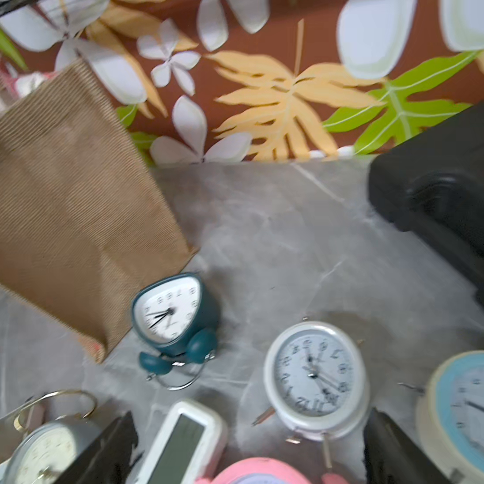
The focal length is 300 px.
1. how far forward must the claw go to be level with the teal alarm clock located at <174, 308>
Approx. 8.2 inches.
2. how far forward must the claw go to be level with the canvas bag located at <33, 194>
Approx. 7.7 inches.
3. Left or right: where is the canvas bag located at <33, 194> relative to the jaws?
Left.
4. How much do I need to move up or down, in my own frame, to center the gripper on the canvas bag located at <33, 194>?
Up by 0.9 inches.
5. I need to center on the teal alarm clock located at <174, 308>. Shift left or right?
Left.
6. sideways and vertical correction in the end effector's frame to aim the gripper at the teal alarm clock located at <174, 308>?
Left by 3.0 inches; down by 3.8 inches.
